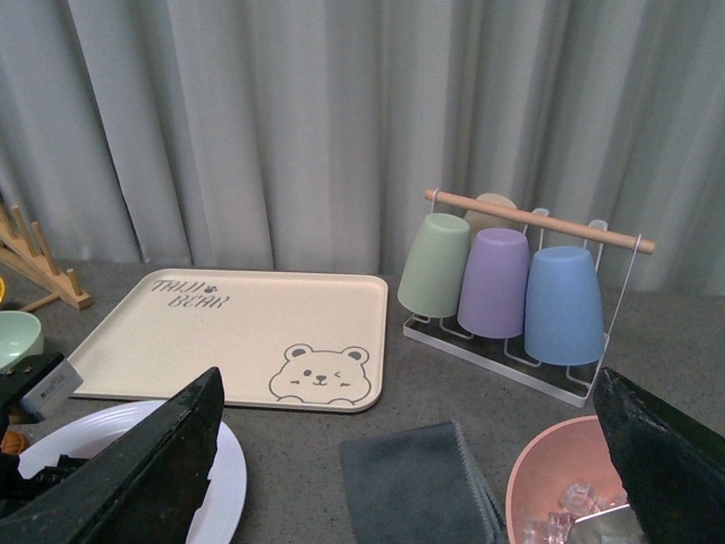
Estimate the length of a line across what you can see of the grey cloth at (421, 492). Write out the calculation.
Real span ≈ 12.3 cm
Edges: (347, 508), (485, 480)
Span in pixels = √((485 - 347)² + (508 - 480)²) = 141 px
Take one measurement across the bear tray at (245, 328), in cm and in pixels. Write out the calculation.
Real span ≈ 38.5 cm
Edges: (92, 331), (384, 345)
Span in pixels = √((384 - 92)² + (345 - 331)²) = 292 px
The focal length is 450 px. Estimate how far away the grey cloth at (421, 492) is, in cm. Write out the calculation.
Depth = focal length × real span / span in pixels = 450 × 12.3 / 141 = 39.3 cm
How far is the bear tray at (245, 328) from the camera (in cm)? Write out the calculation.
Depth = focal length × real span / span in pixels = 450 × 38.5 / 292 = 59.3 cm
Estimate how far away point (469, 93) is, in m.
0.628
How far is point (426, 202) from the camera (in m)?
0.678
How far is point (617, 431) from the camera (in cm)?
9.2
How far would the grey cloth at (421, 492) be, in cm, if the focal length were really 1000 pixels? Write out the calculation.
Depth = focal length × real span / span in pixels = 1000 × 12.3 / 141 = 87.2 cm
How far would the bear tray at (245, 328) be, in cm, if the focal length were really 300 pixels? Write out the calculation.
Depth = focal length × real span / span in pixels = 300 × 38.5 / 292 = 39.6 cm
